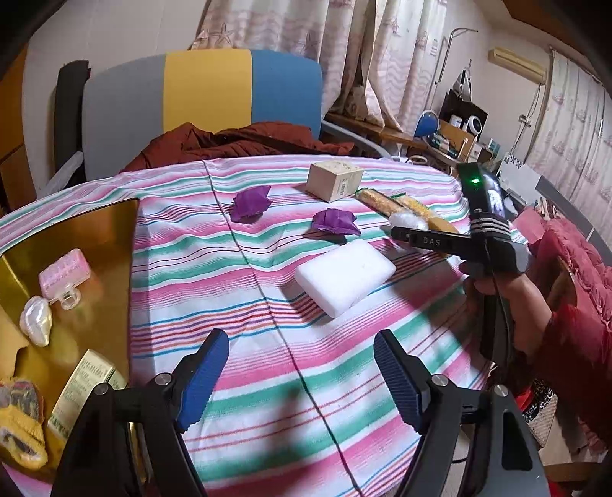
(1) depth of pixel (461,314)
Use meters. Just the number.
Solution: 0.224
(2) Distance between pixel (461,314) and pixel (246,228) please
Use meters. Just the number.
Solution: 0.280
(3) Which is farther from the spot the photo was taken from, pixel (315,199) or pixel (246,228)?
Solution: pixel (315,199)
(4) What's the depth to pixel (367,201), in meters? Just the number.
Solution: 0.380
